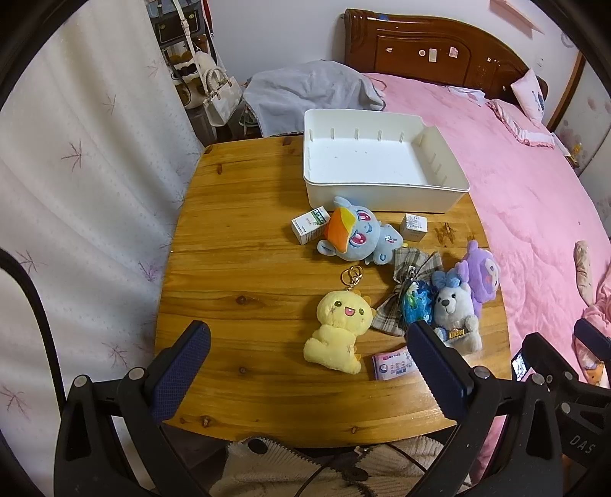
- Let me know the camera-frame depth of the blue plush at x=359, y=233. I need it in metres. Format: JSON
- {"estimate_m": 0.338}
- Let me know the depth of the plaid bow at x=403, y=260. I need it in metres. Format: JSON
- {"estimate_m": 0.344}
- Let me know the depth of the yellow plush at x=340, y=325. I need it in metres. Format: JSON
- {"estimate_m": 0.294}
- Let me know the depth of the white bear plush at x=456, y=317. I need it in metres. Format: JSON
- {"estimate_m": 0.279}
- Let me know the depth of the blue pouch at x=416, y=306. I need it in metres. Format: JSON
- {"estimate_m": 0.296}
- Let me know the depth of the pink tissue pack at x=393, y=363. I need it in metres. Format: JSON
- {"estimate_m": 0.287}
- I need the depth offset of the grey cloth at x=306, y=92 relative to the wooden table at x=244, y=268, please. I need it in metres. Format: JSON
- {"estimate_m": 0.384}
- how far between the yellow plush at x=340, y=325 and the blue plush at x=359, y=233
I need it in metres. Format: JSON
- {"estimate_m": 0.135}
